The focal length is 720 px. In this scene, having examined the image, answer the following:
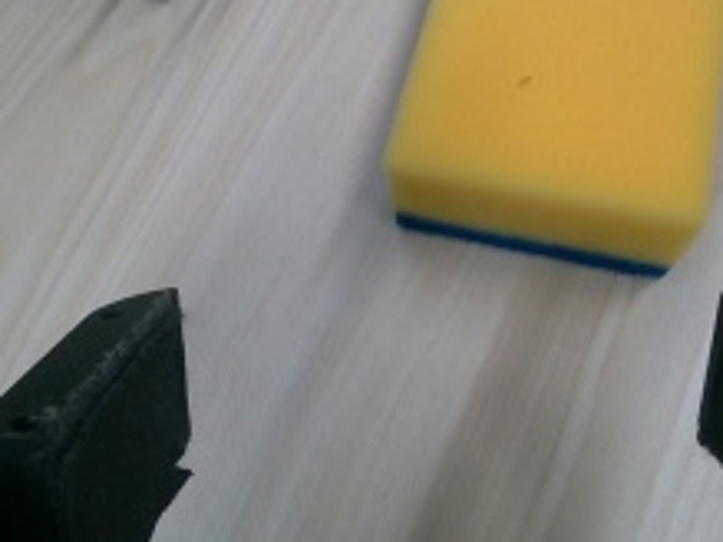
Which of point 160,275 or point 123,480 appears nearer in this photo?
point 123,480

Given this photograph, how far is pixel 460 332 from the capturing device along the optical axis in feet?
0.584

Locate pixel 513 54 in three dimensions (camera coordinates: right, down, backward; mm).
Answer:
(35, -49, -164)

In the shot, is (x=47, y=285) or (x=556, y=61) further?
(x=47, y=285)

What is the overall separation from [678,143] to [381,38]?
9.6cm

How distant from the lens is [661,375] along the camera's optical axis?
16.8cm

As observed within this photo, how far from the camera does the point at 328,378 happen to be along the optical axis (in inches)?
7.02

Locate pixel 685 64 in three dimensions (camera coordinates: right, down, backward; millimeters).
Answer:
(72, -46, -158)

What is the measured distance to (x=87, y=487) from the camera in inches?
2.75

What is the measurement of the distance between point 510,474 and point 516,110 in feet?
0.272

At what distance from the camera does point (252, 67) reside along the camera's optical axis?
214 mm

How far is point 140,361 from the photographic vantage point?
0.082 meters

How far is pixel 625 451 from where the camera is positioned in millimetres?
163

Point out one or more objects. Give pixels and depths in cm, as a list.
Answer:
- sponge (576, 54): 16.2 cm

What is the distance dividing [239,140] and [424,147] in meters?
0.069

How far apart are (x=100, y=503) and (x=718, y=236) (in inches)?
6.33

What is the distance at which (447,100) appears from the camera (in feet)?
0.529

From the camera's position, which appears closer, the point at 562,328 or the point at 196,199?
the point at 562,328
